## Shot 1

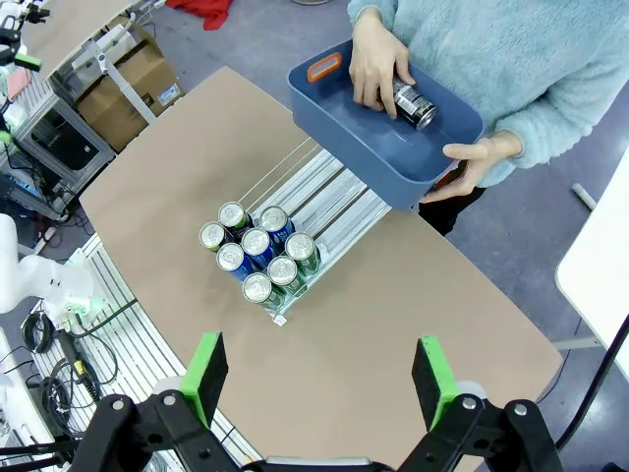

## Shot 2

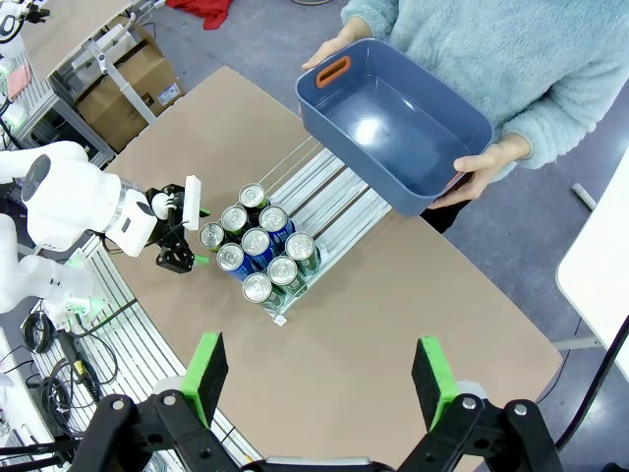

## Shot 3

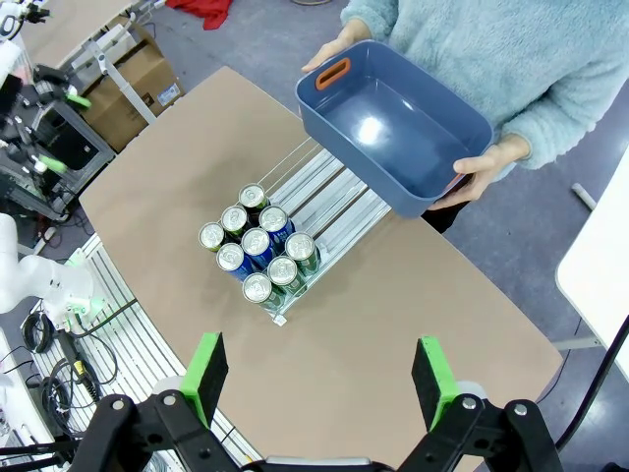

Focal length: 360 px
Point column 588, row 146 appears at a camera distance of 1715 mm.
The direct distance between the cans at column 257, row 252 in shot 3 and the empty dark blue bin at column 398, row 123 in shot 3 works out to 335 mm.
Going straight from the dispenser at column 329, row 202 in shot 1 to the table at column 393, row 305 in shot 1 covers 263 mm.
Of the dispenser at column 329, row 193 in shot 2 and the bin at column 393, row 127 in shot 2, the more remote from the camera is the dispenser.
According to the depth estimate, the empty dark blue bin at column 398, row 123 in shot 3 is 583 mm from the camera.
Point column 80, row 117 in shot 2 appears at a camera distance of 1502 mm.
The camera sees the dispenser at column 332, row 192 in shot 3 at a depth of 784 mm.
